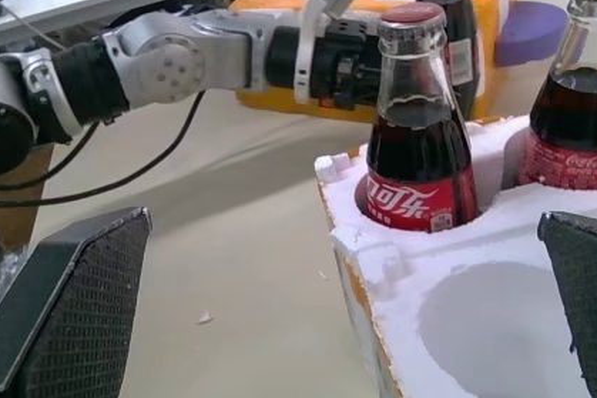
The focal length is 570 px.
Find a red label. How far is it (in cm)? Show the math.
Position in the image: (405, 206)
Edge pixels: (366, 202), (474, 199)
Apparent size = √((474 - 366)² + (202 - 199)²) = 108 px
Real size ≈ 4.8 cm
Distance from the camera = focal length · real size / apparent size = 570 · 4.8 / 108 = 25.3 cm
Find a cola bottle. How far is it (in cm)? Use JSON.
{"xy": [583, 141], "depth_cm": 25.0}
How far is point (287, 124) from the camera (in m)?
0.56
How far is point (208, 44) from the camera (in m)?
0.42
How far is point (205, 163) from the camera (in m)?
0.53
